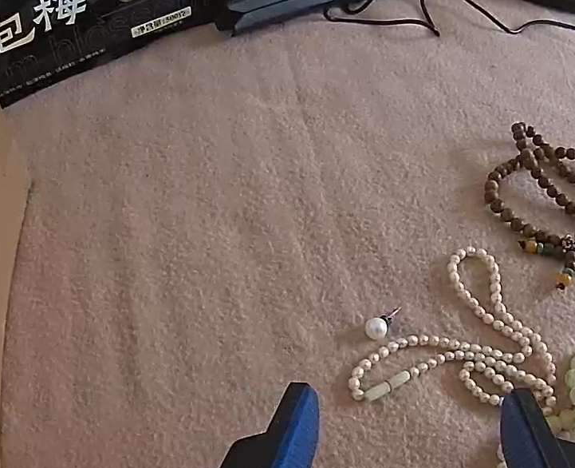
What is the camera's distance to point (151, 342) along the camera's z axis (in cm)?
18.7

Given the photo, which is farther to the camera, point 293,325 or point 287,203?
point 287,203

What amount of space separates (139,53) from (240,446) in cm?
31.0

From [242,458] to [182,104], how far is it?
236mm

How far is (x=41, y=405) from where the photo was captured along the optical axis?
17.2cm

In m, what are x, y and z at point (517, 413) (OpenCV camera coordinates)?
(0.050, 0.040, 0.095)

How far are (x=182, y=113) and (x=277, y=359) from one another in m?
0.163

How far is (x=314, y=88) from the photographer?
0.944 ft

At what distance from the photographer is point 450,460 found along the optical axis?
14.9 cm

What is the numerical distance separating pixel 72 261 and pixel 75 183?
5.4cm

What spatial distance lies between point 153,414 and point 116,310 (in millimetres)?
50

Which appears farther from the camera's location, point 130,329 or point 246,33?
point 246,33

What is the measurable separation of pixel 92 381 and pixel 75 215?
9.1cm

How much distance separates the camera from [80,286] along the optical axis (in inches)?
8.14

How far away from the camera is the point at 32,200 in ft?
0.801

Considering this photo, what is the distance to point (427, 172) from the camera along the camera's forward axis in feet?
0.778

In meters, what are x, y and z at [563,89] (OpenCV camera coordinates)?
(0.183, -0.105, 0.289)

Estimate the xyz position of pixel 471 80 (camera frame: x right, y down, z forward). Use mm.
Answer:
(115, -102, 293)

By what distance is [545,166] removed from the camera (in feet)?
0.779

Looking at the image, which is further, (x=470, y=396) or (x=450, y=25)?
(x=450, y=25)

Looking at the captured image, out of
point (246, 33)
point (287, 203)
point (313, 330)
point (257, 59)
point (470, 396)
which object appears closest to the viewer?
point (470, 396)

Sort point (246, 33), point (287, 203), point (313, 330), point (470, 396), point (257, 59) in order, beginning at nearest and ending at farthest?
1. point (470, 396)
2. point (313, 330)
3. point (287, 203)
4. point (257, 59)
5. point (246, 33)

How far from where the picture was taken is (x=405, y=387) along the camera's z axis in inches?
6.62
